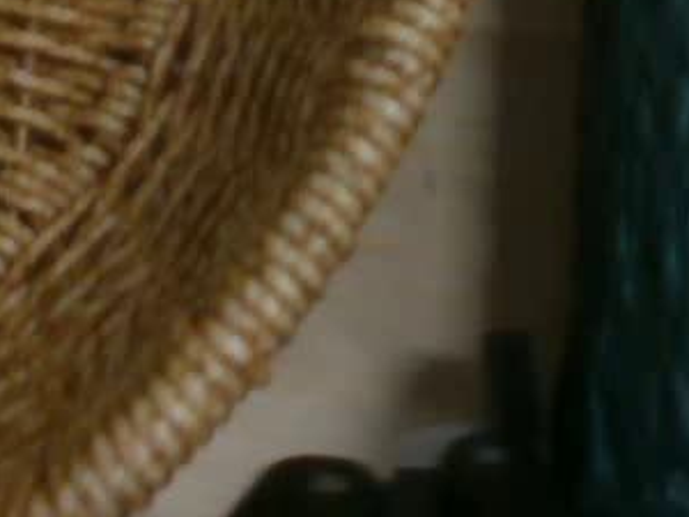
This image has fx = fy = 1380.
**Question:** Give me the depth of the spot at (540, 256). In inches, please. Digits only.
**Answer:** 8.5

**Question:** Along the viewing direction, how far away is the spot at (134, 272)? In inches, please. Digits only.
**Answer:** 8.3

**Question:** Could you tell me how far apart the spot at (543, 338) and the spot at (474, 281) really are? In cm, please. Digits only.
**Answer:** 1.4

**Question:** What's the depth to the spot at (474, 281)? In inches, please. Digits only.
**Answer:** 8.5

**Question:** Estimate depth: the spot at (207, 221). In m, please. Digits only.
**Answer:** 0.209

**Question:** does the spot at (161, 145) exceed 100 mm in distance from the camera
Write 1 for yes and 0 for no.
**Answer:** 1

